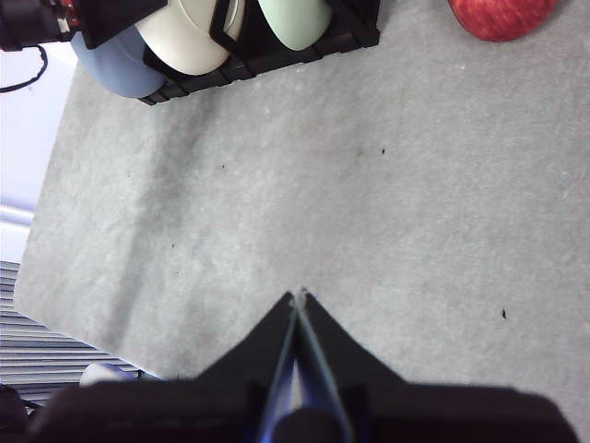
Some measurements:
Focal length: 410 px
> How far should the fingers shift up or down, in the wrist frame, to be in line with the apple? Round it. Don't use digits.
up: four inches
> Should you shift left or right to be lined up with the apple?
right
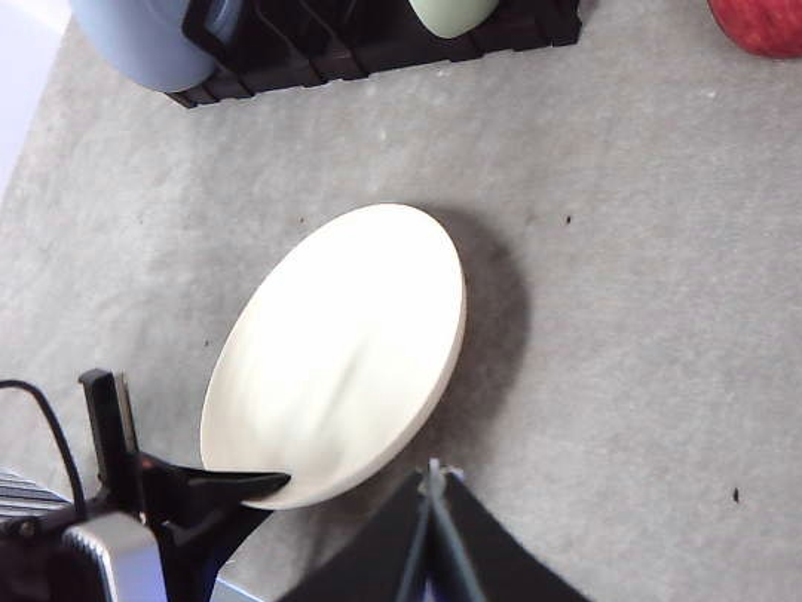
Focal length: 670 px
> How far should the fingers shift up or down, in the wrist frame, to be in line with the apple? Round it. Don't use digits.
up: four inches
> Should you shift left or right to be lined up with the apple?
right
